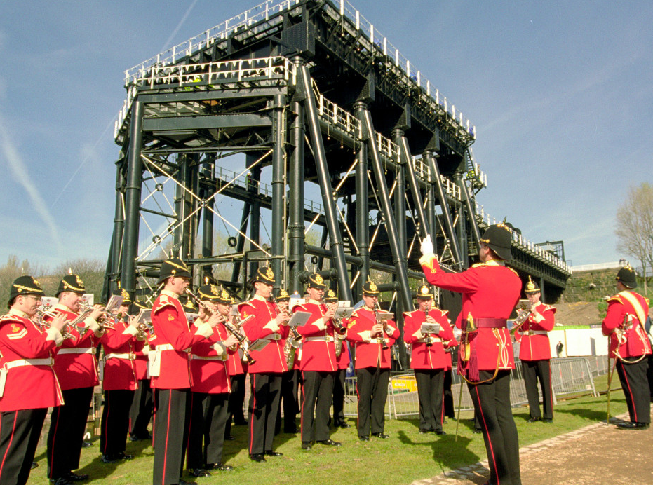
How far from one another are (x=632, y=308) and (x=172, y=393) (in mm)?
7349

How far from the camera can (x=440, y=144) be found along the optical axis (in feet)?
110

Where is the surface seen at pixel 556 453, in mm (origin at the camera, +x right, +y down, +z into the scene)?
(2938, 2698, 6569)

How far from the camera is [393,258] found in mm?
23985

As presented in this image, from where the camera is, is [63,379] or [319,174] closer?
[63,379]

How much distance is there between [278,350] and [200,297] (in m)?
1.36

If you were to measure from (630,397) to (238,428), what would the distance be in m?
6.80

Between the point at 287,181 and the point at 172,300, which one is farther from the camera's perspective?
the point at 287,181

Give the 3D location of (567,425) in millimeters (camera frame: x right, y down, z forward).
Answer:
(3988, 3039, 8516)

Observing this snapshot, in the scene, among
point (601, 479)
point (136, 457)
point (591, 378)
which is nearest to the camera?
point (601, 479)

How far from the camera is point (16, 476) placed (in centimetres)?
469

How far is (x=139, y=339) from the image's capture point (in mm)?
6964

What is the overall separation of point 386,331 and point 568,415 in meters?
4.05

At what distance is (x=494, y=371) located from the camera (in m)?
5.11

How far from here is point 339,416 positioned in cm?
964

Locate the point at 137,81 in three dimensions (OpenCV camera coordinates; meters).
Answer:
(-7.77, -6.60, 20.45)

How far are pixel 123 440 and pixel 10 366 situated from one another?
275 cm

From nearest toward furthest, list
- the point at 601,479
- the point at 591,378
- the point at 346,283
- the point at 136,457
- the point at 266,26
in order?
1. the point at 601,479
2. the point at 136,457
3. the point at 591,378
4. the point at 346,283
5. the point at 266,26

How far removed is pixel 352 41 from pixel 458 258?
14.6 m

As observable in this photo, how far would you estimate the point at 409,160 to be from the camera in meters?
26.6

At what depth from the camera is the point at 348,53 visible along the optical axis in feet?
75.4

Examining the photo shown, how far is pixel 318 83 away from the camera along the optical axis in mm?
25059

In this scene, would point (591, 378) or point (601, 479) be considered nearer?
point (601, 479)
